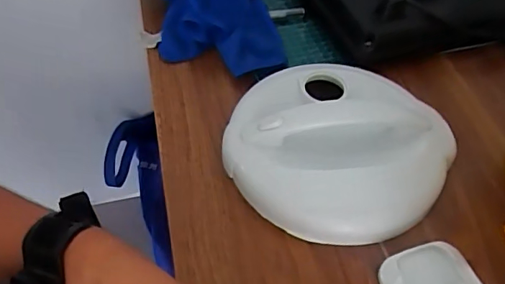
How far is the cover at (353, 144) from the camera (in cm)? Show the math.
Opposite edges: (221, 152), (456, 152)
True size ≈ 21.7 cm
Apparent size = 456 − 221 = 235 px
Focal length ≈ 480 px
Depth = focal length × true size ÷ apparent size = 480 × 21.7 ÷ 235 = 44.3 cm
